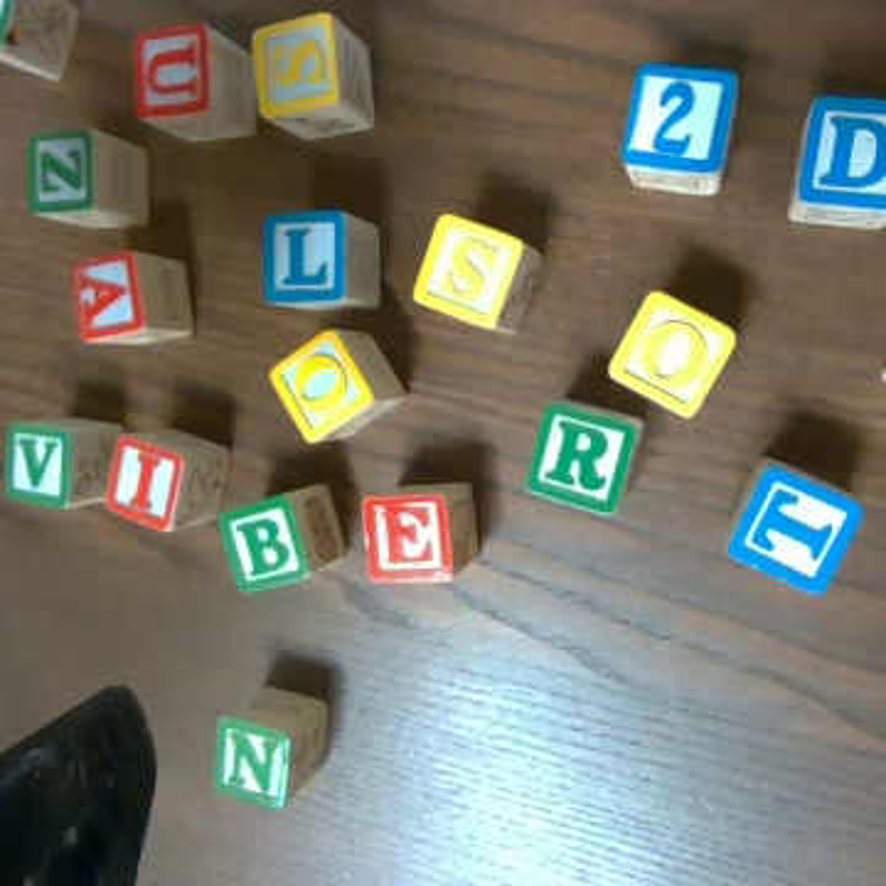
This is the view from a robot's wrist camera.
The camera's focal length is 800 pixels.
the yellow cube at column 678, row 343 offset left or right of the gripper = 0.051 meters to the right
sensor-to-yellow-faced cube at column 333, row 380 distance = 0.270 meters
the yellow cube at column 678, row 343 depth from viewpoint = 0.240 meters
the yellow-faced cube at column 333, row 380 L-R distance from jaws = 0.059 meters to the left
